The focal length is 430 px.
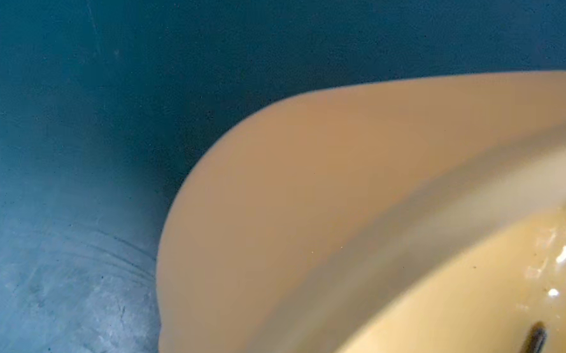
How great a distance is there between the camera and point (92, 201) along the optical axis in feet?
0.469

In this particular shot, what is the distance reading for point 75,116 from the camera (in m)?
0.133

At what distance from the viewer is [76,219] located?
0.143 meters

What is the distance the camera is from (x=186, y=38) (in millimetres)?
138

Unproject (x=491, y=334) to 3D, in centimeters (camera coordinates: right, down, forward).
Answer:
(6.9, 5.0, 18.3)

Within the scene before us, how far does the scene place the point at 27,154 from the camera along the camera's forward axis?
131 mm

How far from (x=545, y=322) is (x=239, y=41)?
5.31 inches

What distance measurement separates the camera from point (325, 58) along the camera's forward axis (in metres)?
0.156

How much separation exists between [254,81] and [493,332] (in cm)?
11.8

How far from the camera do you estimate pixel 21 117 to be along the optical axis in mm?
127

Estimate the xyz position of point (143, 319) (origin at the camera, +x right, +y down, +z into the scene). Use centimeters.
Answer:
(-5.3, 5.0, 16.1)

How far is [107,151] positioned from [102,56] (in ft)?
0.101

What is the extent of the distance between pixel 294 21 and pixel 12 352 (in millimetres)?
151

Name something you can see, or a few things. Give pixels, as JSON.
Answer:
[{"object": "outer wall", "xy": [335, 180]}]

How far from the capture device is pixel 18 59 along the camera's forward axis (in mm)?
121
